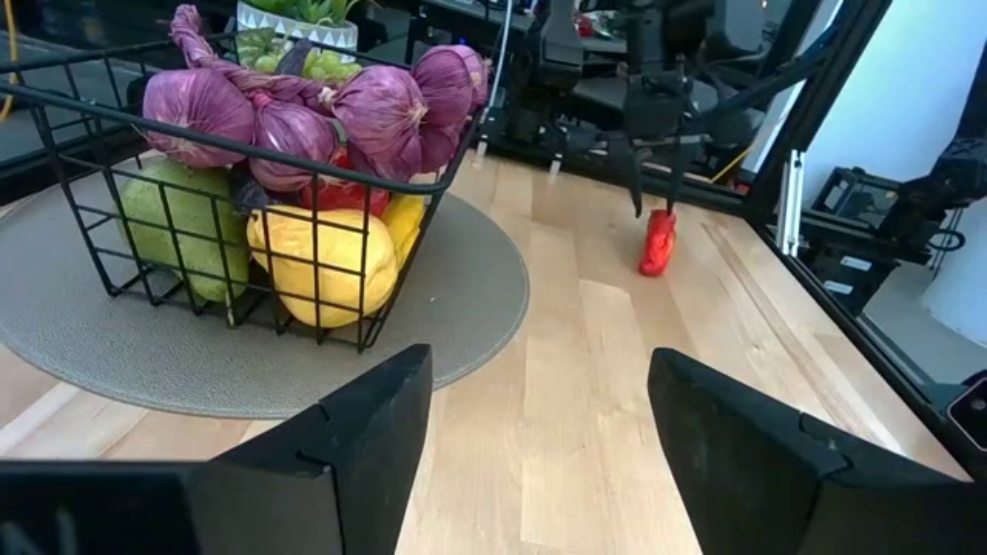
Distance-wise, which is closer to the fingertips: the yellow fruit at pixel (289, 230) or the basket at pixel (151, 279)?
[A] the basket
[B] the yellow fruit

B

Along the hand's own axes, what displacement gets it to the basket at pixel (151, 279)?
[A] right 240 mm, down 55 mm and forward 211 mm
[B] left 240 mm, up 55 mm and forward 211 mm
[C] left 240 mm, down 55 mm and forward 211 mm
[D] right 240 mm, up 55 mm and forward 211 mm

C

